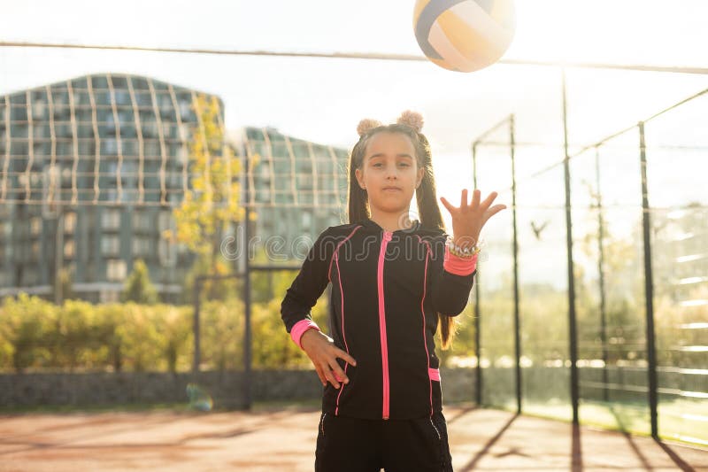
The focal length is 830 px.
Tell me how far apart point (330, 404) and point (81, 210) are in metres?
73.6

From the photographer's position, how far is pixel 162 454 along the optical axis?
8.02 meters

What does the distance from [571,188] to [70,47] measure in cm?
723

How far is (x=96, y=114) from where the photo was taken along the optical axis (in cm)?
1198

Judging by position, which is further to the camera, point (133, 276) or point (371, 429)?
point (133, 276)

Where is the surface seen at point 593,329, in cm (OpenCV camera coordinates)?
(397, 155, 1369)

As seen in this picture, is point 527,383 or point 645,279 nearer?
point 645,279

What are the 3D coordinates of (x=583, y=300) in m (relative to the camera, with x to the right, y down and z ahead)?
(3.80, 1.07, 13.68)

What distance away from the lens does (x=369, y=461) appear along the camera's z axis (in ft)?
8.41

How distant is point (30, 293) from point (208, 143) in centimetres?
5692

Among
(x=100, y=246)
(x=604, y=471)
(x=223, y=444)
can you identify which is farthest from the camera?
(x=100, y=246)

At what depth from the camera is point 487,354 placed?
47.4 ft

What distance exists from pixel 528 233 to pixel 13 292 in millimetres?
67785

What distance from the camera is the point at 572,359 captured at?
10922mm

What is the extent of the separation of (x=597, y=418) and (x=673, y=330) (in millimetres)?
1986

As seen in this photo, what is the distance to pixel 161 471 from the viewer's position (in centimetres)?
703

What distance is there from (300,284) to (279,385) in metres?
12.6

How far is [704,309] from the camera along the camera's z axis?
9.34 metres

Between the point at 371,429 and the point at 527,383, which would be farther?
the point at 527,383

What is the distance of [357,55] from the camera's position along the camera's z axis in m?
6.57

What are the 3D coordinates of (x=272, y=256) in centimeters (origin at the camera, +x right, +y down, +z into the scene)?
(-363, 90, 3666)

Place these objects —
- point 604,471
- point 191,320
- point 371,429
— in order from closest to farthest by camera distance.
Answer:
point 371,429
point 604,471
point 191,320

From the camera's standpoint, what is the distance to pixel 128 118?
1256 cm
